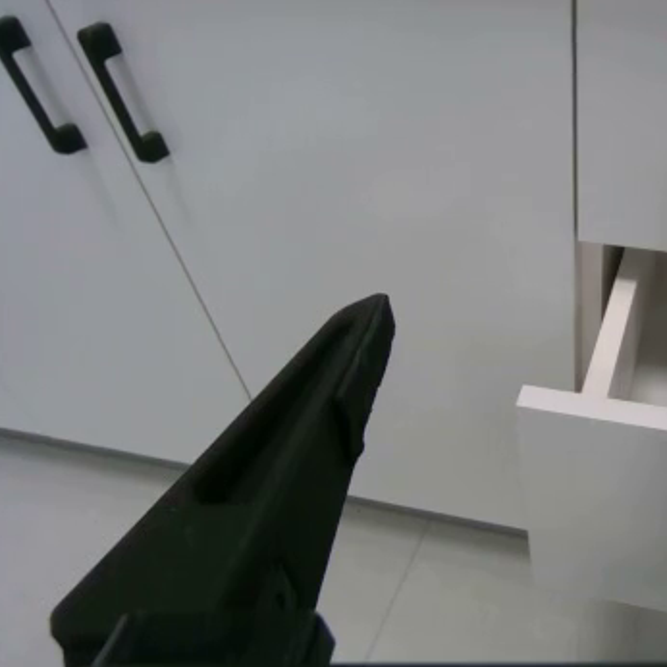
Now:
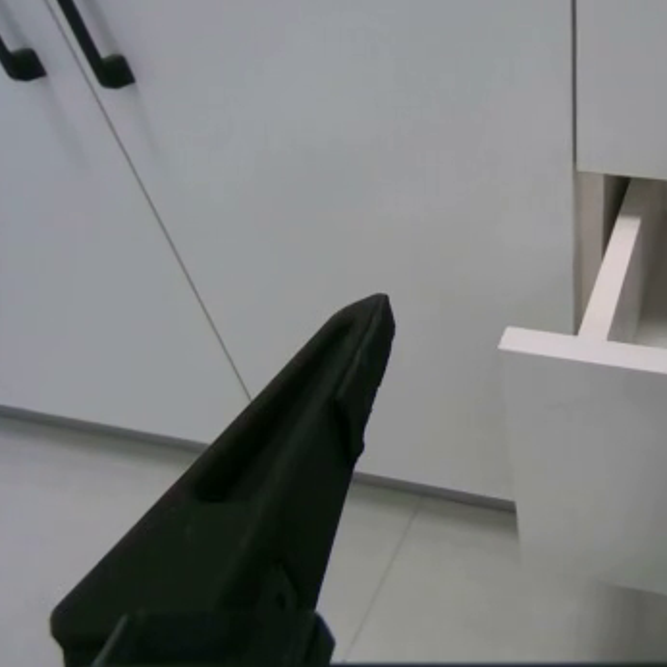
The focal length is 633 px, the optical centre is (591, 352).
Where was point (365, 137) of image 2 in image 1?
[382, 209]
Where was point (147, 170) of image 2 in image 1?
[177, 230]
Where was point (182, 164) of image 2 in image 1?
[210, 226]
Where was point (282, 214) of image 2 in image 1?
[303, 272]
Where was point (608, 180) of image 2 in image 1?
[606, 248]
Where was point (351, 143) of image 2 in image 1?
[370, 213]
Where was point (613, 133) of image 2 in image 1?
[610, 212]
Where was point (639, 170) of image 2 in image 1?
[635, 242]
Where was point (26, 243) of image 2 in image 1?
[59, 290]
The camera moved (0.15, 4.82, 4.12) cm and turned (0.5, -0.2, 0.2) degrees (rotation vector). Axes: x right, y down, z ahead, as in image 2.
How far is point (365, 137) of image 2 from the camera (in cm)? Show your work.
Match in image 1: (382, 209)
Lens distortion: small
Corrected for the turn = (382, 209) rotated by (-0.5, 0.2, -0.2) degrees = (384, 216)
Disparity in y = 216 − 137 = 79 px
Pixels from centre = 216 − 352 = -136 px
Depth = (focal length × move down − pixels from centre × move ahead) / disparity = (633 × 4.82 − (-136) × 4.12) / 79 = (3051.06 − (-560.32)) / 79 = 3611.38 / 79 = 45.7 cm
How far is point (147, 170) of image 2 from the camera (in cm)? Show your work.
Match in image 1: (177, 230)
Lens distortion: small
Corrected for the turn = (177, 230) rotated by (-0.5, 0.2, -0.2) degrees = (180, 237)
Disparity in y = 237 − 170 = 67 px
Pixels from centre = 237 − 352 = -115 px
Depth = (focal length × move down − pixels from centre × move ahead) / disparity = (633 × 4.82 − (-115) × 4.12) / 67 = (3051.06 − (-473.8)) / 67 = 3524.86 / 67 = 52.6 cm
